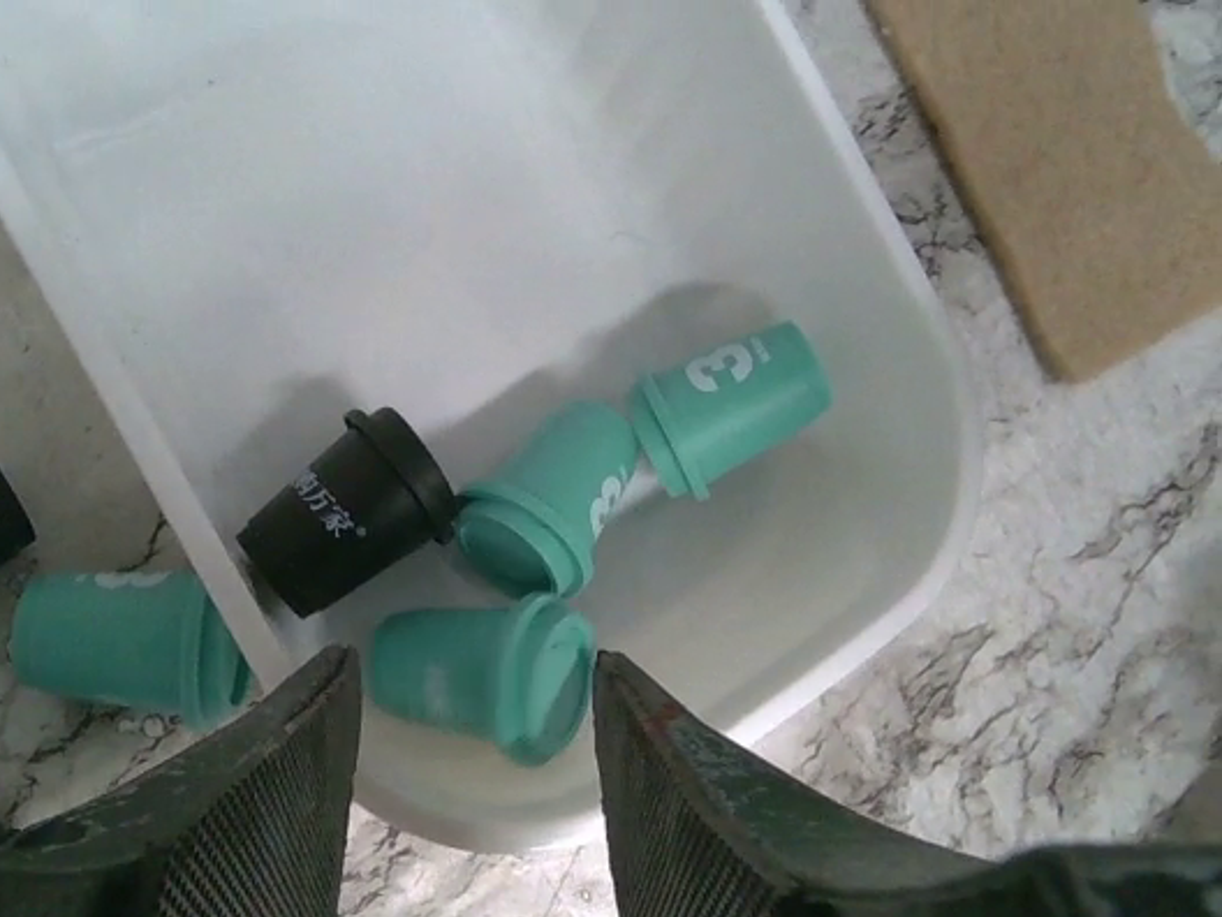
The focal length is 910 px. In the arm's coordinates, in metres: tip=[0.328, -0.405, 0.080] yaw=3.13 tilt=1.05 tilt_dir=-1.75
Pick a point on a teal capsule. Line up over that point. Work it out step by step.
Teal capsule: at (482, 672)
Where the gripper would land: (391, 674)
Offset right in the image ~ 0.017 m
Offset up in the image ~ 0.000 m
Image right, in the arm's axes = (cos(yaw), sin(yaw)) = (cos(3.13), sin(3.13)) = (-1.000, 0.012)
Image up, in the arm's axes = (-sin(yaw), cos(yaw)) = (-0.012, -1.000)
Move = offset right * image right + offset up * image up = 0.017 * (-1.000, 0.012) + 0.000 * (-0.012, -1.000) = (-0.017, 0.000) m
Target = tip + move = (0.328, -0.405) + (-0.017, 0.000) = (0.311, -0.405) m
Distance to move = sqrt((-0.017)**2 + 0.000**2) = 0.017 m
Lined up before the move (within 0.02 m)? 0.017 < 0.02, so yes
